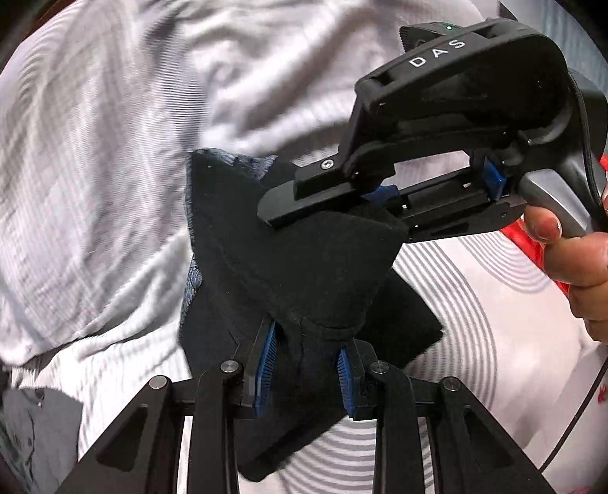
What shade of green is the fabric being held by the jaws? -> It isn't green; it's black.
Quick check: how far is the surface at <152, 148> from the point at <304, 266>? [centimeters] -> 25.5 centimeters
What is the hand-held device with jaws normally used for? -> It is used for gripping and picking up objects.
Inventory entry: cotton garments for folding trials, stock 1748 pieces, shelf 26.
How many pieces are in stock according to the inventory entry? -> 1748 pieces
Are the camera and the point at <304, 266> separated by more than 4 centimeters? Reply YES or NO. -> YES
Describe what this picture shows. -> Two black grippers, one of them held by a person's hand, are handling a piece of dark fabric above a pale patterned cloth.
